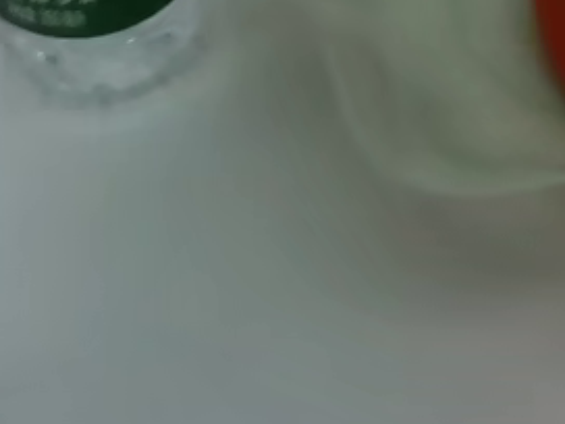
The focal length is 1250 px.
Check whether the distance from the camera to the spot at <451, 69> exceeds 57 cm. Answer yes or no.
no

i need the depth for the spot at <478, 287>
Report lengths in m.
0.297 m

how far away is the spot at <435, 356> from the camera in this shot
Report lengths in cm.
28.8 cm

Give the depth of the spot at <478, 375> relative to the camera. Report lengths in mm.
286 mm

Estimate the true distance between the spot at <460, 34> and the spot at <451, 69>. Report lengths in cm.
1.1 cm

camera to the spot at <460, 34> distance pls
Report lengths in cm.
33.2 cm

